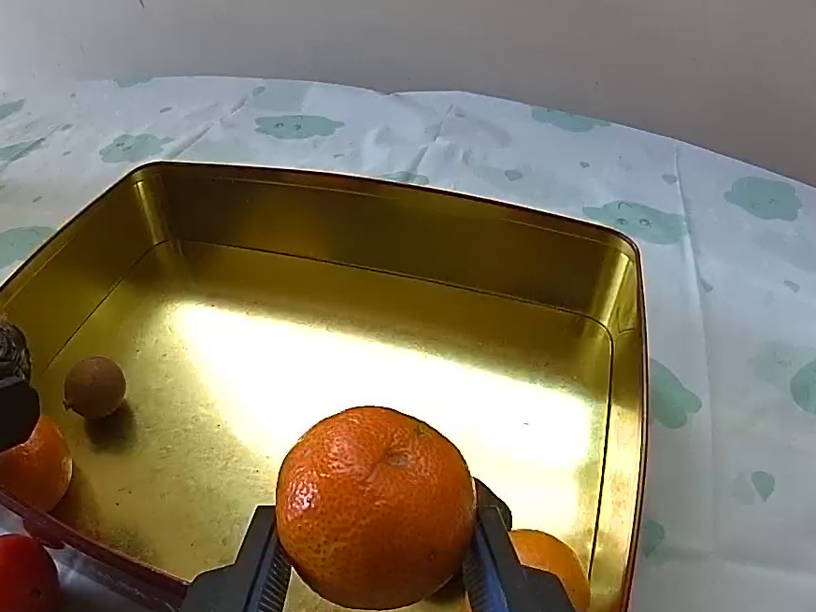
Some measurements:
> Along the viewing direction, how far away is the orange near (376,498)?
roughly 10.0 centimetres
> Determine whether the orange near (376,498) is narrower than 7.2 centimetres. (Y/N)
Y
